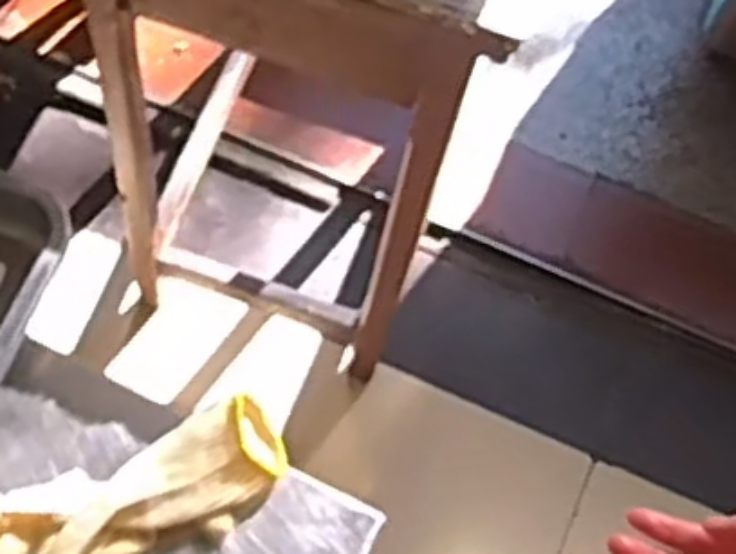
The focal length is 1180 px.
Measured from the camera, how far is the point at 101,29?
3.334ft

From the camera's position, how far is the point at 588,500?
1534 millimetres

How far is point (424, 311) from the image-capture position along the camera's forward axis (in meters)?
1.578

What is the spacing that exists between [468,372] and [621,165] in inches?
16.82

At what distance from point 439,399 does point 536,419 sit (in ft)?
0.525

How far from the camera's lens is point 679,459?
1.643 meters

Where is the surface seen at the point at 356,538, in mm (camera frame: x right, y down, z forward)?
(-8, 189, 837)

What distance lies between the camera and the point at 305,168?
1649 millimetres

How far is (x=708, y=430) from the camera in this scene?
5.437 ft

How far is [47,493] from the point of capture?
0.789 meters

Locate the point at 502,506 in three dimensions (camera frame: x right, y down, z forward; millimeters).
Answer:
(177, 301, 1532)

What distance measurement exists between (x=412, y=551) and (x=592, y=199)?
580mm

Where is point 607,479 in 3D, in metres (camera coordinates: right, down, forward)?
(0.311, 0.264, 1.526)

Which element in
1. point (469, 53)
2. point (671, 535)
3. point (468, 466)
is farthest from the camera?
point (468, 466)

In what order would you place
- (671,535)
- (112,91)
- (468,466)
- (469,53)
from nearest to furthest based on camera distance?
(671,535) → (469,53) → (112,91) → (468,466)

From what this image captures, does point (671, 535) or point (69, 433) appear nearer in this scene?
point (671, 535)

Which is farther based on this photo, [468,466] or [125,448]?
[468,466]

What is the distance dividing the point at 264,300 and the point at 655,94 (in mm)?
752

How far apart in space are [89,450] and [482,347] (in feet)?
2.783

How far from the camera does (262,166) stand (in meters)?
1.631

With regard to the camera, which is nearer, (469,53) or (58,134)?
(469,53)

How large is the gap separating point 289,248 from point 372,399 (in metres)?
0.250

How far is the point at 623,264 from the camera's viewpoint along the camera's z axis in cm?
170.6
